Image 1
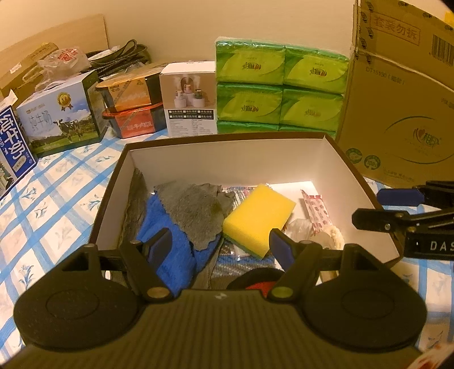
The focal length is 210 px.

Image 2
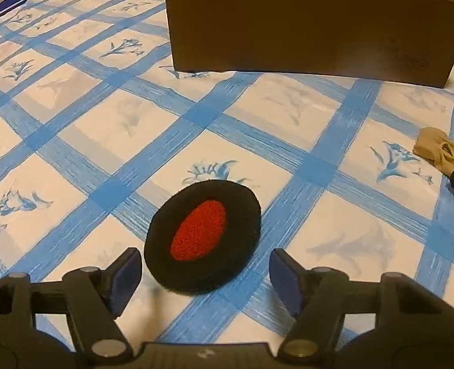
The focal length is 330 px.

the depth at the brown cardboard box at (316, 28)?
296 mm
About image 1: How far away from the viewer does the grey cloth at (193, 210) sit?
261 mm
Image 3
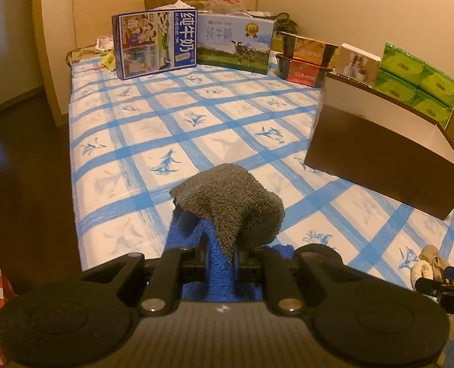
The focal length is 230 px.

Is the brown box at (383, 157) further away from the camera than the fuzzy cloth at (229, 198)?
yes
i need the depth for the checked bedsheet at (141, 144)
393 mm
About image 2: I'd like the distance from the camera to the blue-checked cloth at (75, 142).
278 mm
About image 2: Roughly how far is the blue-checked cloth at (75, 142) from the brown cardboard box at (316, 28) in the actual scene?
261 mm
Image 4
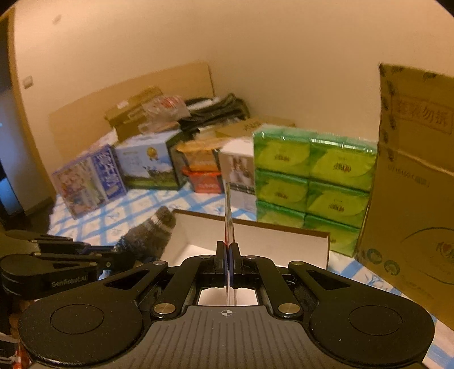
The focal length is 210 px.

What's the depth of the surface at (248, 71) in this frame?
1197 mm
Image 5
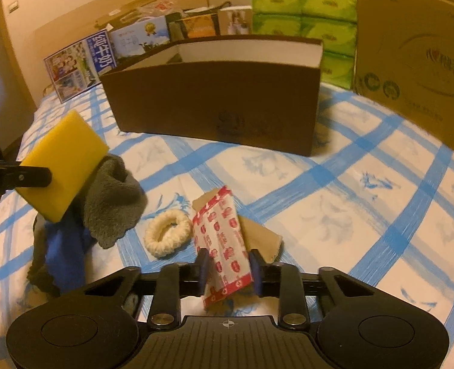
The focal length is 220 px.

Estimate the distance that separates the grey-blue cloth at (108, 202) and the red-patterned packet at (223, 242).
136 mm
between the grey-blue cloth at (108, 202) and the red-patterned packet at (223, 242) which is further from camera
the grey-blue cloth
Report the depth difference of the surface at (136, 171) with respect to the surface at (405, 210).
97 mm
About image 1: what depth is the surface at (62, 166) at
477 mm
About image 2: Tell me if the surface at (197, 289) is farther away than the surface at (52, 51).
no
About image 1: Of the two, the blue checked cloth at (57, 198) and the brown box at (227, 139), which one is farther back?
the blue checked cloth
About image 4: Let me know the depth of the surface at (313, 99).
912 mm
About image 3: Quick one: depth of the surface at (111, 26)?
1022 mm
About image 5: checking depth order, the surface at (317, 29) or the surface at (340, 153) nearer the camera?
the surface at (340, 153)
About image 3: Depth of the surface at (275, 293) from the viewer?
67 mm
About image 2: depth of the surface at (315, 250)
213 mm
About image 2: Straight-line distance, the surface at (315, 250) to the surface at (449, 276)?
108 mm
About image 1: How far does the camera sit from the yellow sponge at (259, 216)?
289 mm
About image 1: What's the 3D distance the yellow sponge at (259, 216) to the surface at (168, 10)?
1193 mm
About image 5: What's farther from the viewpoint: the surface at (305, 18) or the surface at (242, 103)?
the surface at (305, 18)
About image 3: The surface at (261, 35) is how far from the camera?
670 mm
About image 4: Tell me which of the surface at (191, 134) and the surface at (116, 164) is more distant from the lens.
the surface at (191, 134)
